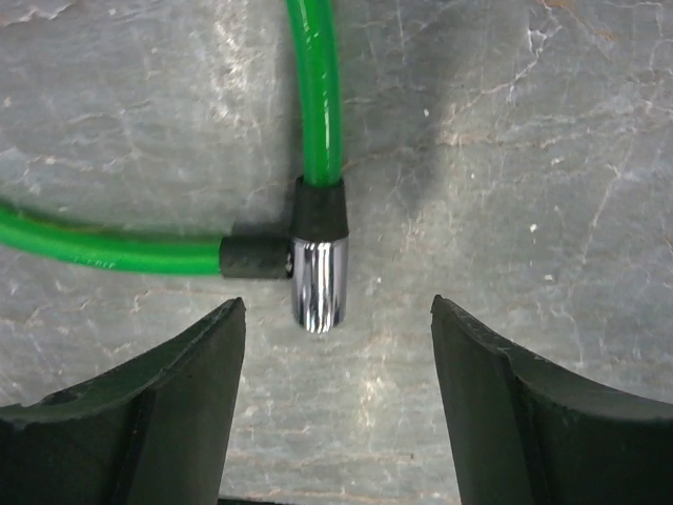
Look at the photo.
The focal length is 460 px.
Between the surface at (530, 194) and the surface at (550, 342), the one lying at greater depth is the surface at (550, 342).
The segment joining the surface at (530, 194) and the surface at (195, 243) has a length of 13cm.
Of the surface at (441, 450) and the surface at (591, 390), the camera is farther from the surface at (441, 450).
